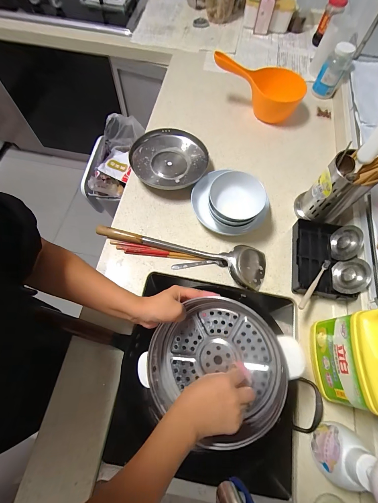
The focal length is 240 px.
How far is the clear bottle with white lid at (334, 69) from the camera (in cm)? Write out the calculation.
Opposite edges: (349, 42), (317, 97)
Physical span ≈ 20.8 cm
Span in the image = √((349 - 317)² + (97 - 42)²) = 64 px
Distance from the camera = focal length · physical span / span in the image = 240 · 20.8 / 64 = 78.0 cm
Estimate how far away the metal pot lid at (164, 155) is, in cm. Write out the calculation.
Opposite edges: (128, 159), (209, 159)
Physical span ≈ 22.3 cm
Span in the image = 209 - 128 = 81 px
Distance from the camera = focal length · physical span / span in the image = 240 · 22.3 / 81 = 66.1 cm
